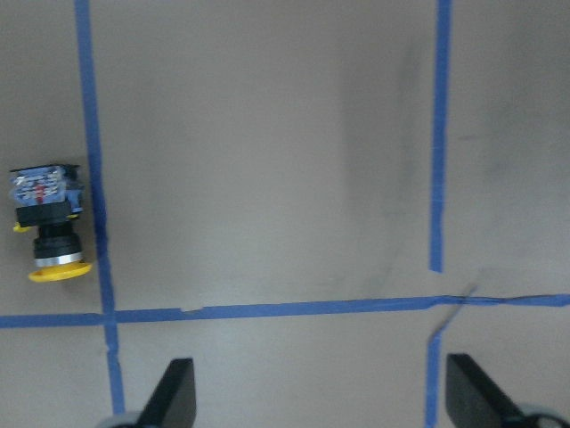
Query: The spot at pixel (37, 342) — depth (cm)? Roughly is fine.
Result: 31 cm
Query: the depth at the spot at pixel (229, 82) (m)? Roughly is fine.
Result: 0.29 m
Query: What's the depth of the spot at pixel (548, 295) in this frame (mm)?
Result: 310 mm
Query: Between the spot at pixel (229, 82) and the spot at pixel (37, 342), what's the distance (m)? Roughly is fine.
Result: 0.24 m
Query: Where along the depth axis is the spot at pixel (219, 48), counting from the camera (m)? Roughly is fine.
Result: 0.28 m
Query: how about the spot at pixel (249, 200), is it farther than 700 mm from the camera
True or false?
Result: false
